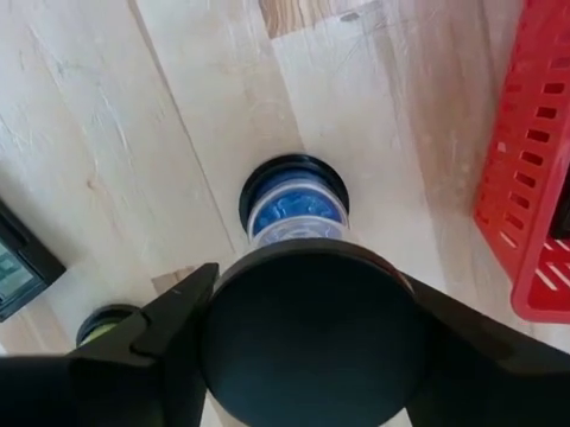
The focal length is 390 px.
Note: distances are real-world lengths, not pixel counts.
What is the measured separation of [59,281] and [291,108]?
0.443 feet

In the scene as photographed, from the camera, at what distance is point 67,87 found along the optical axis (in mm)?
151

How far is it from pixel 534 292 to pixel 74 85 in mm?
185

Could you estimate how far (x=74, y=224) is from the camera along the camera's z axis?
6.66 inches

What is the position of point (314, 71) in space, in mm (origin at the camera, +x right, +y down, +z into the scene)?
(11, -56, 153)

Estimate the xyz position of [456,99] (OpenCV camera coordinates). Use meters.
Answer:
(0.068, -0.045, 0.157)

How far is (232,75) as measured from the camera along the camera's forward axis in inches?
5.98

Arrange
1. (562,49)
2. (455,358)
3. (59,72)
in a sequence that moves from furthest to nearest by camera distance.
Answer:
(59,72)
(562,49)
(455,358)

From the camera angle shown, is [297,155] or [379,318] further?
[297,155]

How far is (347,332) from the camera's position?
0.232ft

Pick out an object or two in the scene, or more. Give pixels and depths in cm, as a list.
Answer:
- black lid [305,326]: 7.0 cm

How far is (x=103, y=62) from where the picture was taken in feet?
0.487

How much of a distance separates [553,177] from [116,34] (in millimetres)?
156

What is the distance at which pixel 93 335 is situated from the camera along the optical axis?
0.173 m

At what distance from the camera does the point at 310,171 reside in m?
0.156

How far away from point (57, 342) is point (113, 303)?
39 millimetres

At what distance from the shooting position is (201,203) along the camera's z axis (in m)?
0.168

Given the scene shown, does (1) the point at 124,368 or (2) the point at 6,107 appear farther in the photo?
(2) the point at 6,107
